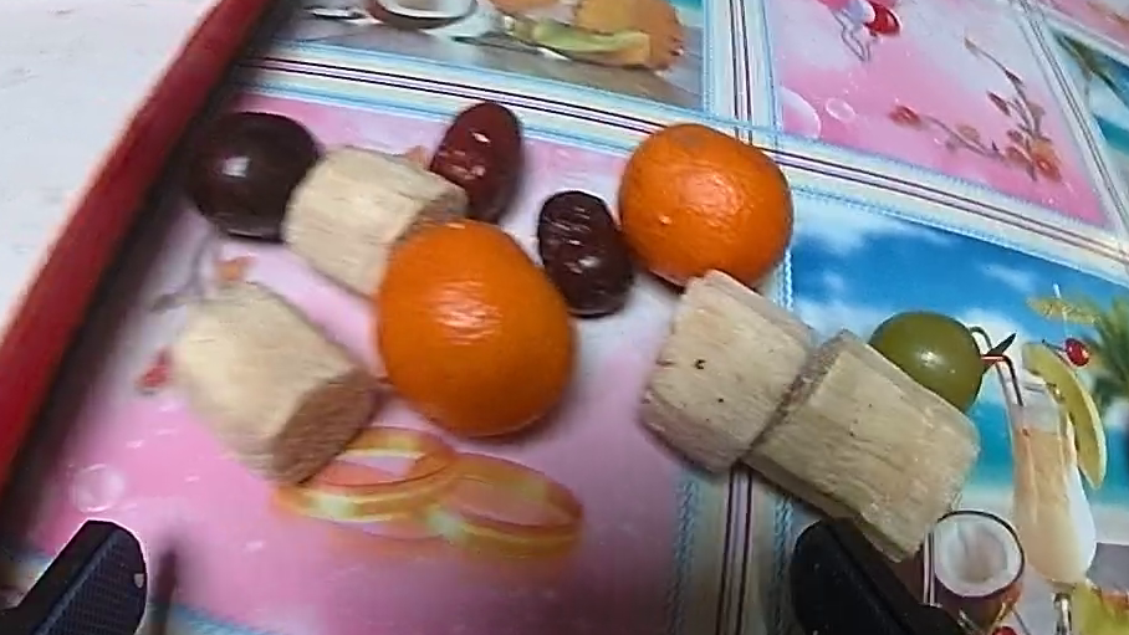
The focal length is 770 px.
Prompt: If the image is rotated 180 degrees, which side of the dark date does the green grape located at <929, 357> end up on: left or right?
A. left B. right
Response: A

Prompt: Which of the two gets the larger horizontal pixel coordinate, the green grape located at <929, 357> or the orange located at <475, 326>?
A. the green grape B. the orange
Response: A

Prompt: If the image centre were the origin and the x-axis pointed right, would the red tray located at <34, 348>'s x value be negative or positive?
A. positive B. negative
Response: B

